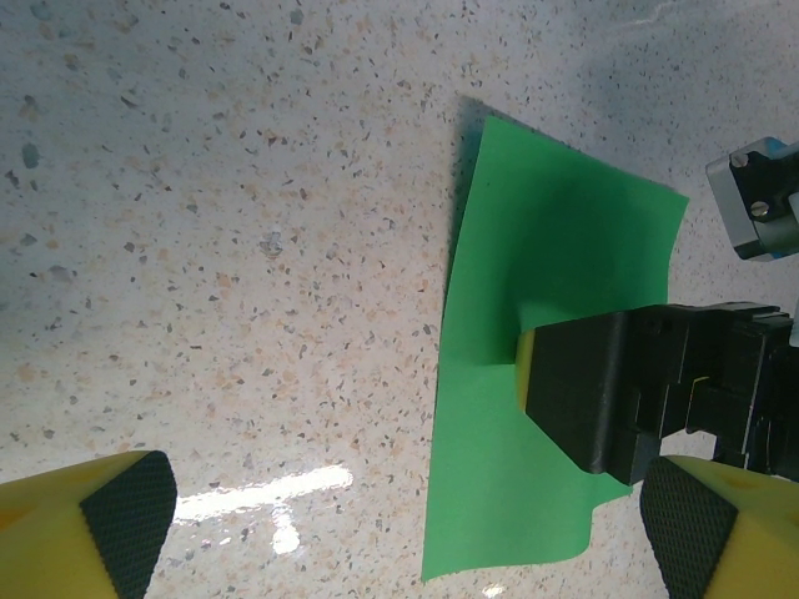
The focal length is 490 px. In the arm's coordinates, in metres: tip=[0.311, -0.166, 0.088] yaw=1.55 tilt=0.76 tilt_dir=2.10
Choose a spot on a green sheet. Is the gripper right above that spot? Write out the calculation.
Green sheet: pixel (567, 237)
Spot straight below the gripper: (251, 386)
Offset right in the picture ≈ 0.165 m
Offset up in the picture ≈ 0.049 m
Picture right, in the arm's axes = (cos(yaw), sin(yaw)) = (cos(1.55), sin(1.55)) = (0.021, 1.000)
Picture up, in the arm's axes = (-sin(yaw), cos(yaw)) = (-1.000, 0.021)
Move = offset right × picture right + offset up × picture up = 0.165 × (0.021, 1.000) + 0.049 × (-1.000, 0.021) = (-0.046, 0.166) m
Target = tip + move = (0.311, -0.166) + (-0.046, 0.166) = (0.265, 0.000) m
Distance to move = √((-0.046)² + 0.166²) = 0.172 m
Lined up (within 0.02 m)? 0.172 ≥ 0.02, so no
